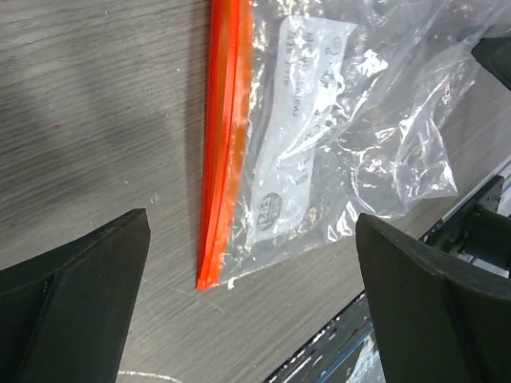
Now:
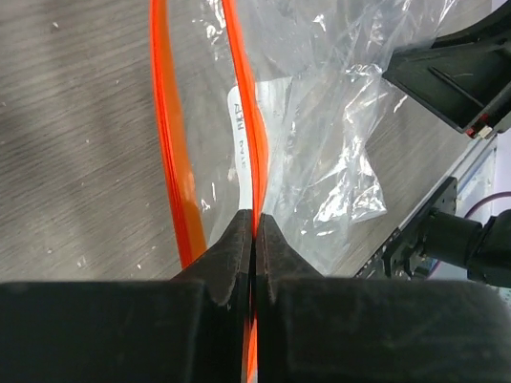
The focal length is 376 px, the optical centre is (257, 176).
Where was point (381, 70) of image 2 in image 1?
[470, 45]
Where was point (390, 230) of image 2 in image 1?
[433, 220]
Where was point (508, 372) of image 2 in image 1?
on the gripper
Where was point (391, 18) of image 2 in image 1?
out of view
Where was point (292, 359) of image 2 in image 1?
on the gripper
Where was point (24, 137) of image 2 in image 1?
[122, 55]
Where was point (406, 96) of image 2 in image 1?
[473, 82]
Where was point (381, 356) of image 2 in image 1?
on the gripper
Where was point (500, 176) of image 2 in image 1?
out of view
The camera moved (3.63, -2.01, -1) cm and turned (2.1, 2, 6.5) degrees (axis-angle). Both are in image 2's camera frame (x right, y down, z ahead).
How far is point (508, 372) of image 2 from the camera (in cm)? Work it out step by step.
Same point in image 1: it moves with the camera, so can't triangulate
Estimated depth ≈ 2.9 cm
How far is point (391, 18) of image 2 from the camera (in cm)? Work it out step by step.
Same point in image 1: out of view, so can't triangulate
Estimated depth ≈ 34.1 cm
